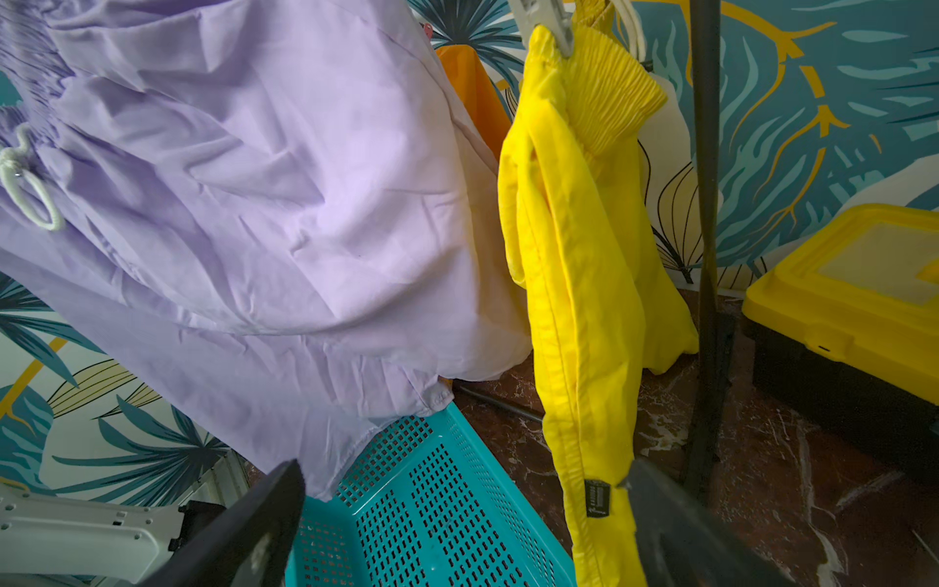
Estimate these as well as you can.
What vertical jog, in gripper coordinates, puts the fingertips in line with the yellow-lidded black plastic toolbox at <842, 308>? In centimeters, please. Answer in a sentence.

The up/down move of the end effector in its own frame that lines it up with the yellow-lidded black plastic toolbox at <842, 308> is 5.7 centimeters down.

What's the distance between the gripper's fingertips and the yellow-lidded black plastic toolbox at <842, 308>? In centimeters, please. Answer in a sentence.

Right now, the yellow-lidded black plastic toolbox at <842, 308> is 39.2 centimeters from the gripper tips.

